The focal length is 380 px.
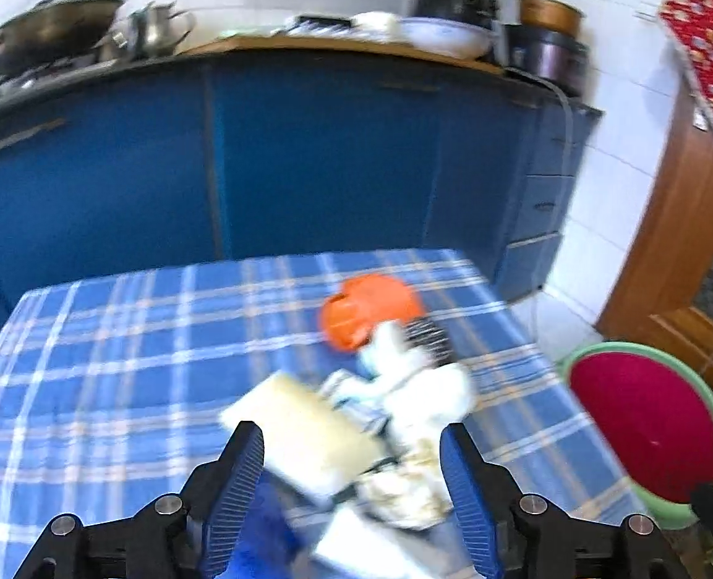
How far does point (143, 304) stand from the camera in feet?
1.135

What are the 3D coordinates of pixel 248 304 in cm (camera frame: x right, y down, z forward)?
(-10.3, 1.3, 35.7)

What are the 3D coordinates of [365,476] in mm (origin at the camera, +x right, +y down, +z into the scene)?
(5, 100, 188)

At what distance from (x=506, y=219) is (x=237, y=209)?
79.4 cm

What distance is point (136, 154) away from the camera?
45.2cm

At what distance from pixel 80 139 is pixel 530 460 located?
61.4 cm

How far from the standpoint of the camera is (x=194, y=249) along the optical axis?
1.914ft

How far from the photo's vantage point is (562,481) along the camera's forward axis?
21.3 centimetres

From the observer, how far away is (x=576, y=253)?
1.306m

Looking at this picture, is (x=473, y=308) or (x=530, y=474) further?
(x=473, y=308)

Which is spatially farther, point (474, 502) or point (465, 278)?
point (465, 278)

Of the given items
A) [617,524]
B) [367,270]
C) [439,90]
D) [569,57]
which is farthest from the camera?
[569,57]

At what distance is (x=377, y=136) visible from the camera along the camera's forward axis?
66.9 centimetres

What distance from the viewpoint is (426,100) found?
682 millimetres

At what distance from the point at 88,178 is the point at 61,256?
4.95 inches

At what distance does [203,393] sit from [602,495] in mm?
307

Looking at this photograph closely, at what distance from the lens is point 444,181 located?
0.833 m

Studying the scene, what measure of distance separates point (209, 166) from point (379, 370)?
0.448m

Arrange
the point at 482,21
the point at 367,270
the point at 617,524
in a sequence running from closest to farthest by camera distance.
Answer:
1. the point at 617,524
2. the point at 367,270
3. the point at 482,21

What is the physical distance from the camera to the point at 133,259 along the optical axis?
524mm

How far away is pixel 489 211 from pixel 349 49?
2.065ft

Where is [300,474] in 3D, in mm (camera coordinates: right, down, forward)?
(-30, 96, 182)

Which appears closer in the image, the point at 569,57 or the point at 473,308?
the point at 473,308
